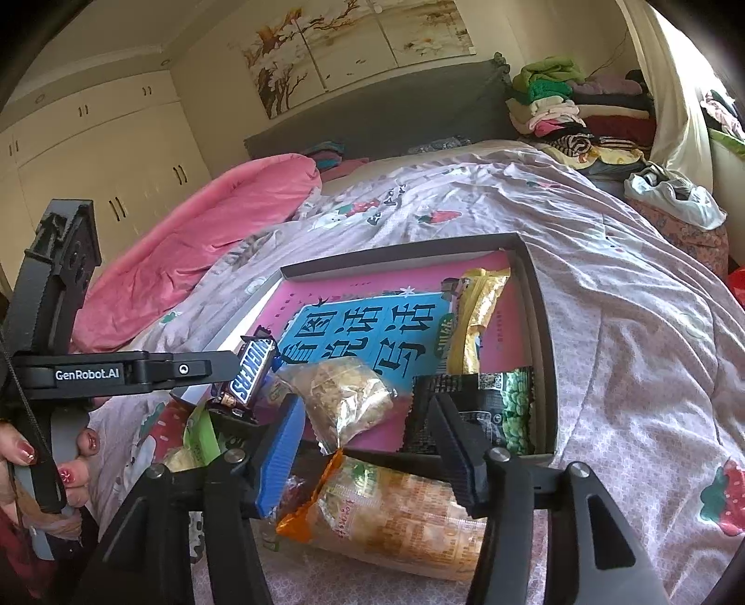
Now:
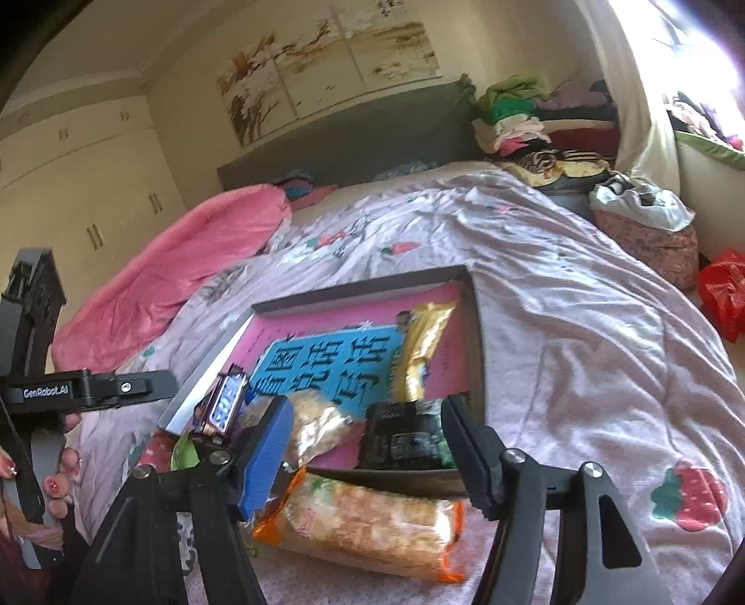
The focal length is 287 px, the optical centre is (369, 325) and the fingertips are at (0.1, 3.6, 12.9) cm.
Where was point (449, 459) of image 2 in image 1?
[513, 443]
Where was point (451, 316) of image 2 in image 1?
[506, 284]
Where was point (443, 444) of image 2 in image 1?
[507, 425]
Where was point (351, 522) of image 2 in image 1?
[400, 518]
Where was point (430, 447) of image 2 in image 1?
[493, 428]
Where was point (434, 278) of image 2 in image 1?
[481, 245]
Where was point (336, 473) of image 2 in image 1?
[378, 457]
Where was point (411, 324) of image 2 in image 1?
[465, 289]
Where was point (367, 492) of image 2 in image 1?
[420, 481]
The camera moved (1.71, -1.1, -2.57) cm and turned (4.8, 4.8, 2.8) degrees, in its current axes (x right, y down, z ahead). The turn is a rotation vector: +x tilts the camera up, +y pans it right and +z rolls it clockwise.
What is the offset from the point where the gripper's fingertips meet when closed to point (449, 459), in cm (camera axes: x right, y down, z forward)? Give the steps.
Match in image 1: (513, 443)
Lens distortion: too large to triangulate
Depth: about 14.0 cm
Right of the camera: about 4.4 cm
Down from the camera: about 7.3 cm
From the fingertips = (right, down, depth) - fingertips = (4.4, 7.3, 14.0) - (0.1, 3.6, 12.9) = (4.3, 3.7, 1.1) cm
Between the fingers? no
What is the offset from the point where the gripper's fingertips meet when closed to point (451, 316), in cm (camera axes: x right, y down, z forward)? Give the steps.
Match in image 1: (506, 284)
Lens distortion: too large to triangulate
Depth: about 26.5 cm
Right of the camera: about 7.8 cm
Down from the camera: about -0.9 cm
From the fingertips = (right, down, depth) - fingertips = (7.8, -0.9, 26.5) - (0.1, 3.6, 12.9) = (7.7, -4.5, 13.6) cm
Between the fingers? no
